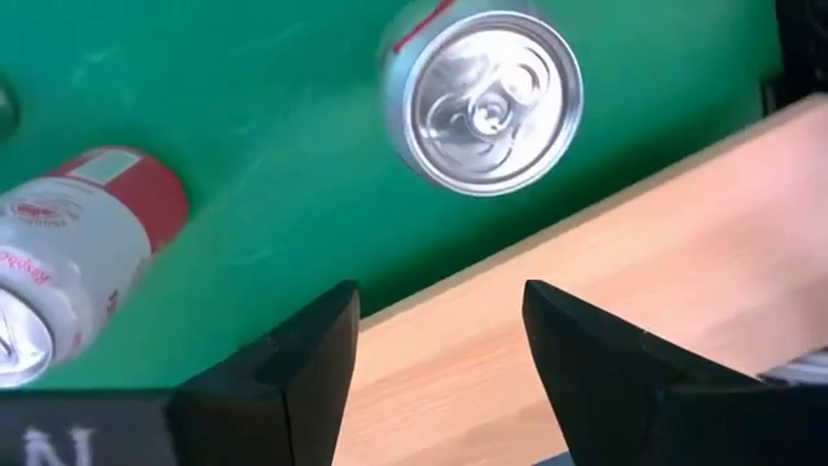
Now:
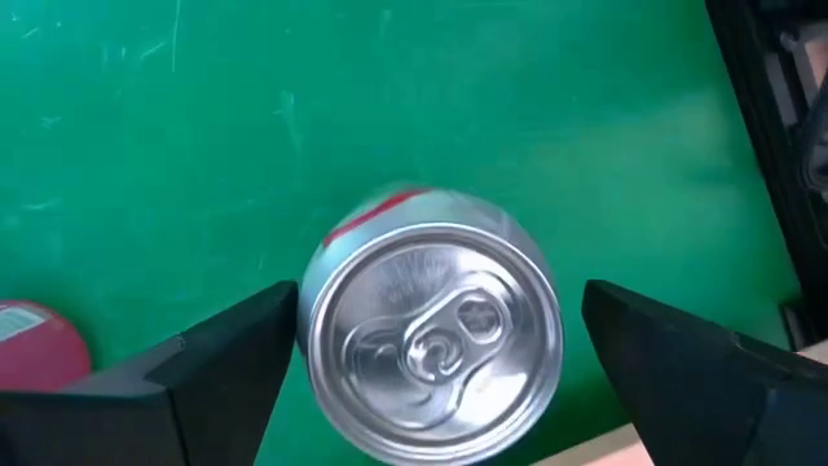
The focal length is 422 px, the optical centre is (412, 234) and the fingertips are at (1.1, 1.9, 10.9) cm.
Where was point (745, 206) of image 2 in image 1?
out of view
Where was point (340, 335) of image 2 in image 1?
[424, 111]
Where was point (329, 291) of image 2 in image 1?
[414, 78]
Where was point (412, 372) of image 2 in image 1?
[478, 130]
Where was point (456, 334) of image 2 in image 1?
[505, 97]
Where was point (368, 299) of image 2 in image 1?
[440, 82]
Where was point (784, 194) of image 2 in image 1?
out of view
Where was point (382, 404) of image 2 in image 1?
[459, 157]
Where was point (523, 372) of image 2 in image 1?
[556, 111]
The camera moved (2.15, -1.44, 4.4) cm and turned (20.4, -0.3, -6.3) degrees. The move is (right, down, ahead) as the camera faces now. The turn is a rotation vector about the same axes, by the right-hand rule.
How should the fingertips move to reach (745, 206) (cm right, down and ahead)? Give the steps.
Match in image 1: out of view, so can't triangulate
Estimated depth: about 21.8 cm
Right of the camera: about 17.5 cm
Down from the camera: about -1.5 cm
From the fingertips = (right, down, depth) - fingertips = (17.5, -1.5, 21.8) - (1.1, 1.9, 10.9) = (16.4, -3.4, 10.9) cm
Between the fingers? no
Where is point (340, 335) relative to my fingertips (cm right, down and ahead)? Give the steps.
Match in image 1: (424, 111)
Lens distortion: small
Without the rotation = (424, 111) rotated by (-20.4, 0.3, 6.3) degrees = (431, 266)
Shift in x = 431 - 340 = 91 px
Pixels from centre = 431 - 412 = 19 px
Depth = (focal length * move right - pixels from centre * move ahead) / shift = (422 * 2.15 - 19 * 4.4) / 91 = (907.3 - 83.6) / 91 = 823.7 / 91 = 9.1 cm
Right of the camera = (x - centre x) * depth / focal length = (340 - 412) * 9.1 / 422 = -1.6 cm
Down from the camera = (y - centre y) * depth / focal length = (335 - 234) * 9.1 / 422 = 2.2 cm
From the fingertips = (right, down, depth) - fingertips = (-1.6, 2.2, 9.1) - (1.1, 1.9, 10.9) = (-2.7, 0.3, -1.8) cm
Between the fingers? maybe
